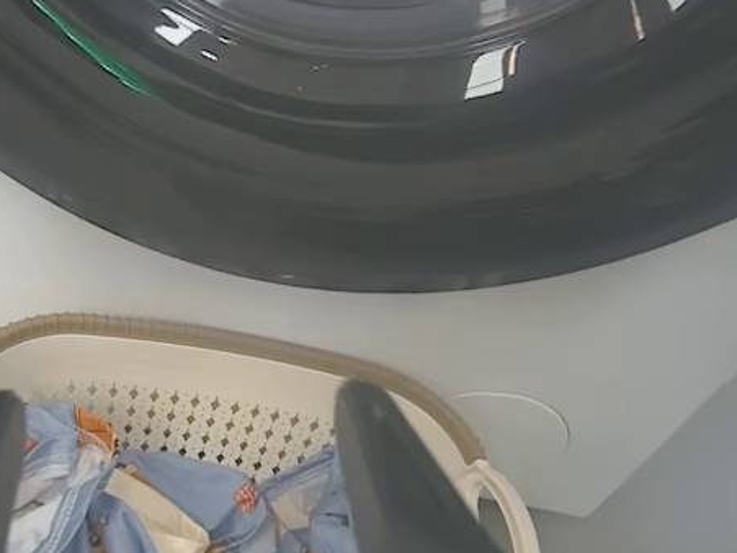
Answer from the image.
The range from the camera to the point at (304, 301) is 42.9 cm.
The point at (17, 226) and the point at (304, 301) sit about 15.3 cm from each other.
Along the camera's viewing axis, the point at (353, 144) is 32.5 cm out.
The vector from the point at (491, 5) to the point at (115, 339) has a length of 24.6 cm.
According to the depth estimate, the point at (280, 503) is 49.1 cm from the camera.
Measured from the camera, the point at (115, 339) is 42.1 cm away.
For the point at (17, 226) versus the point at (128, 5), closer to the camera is the point at (128, 5).
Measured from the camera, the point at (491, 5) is 33.8 cm away.
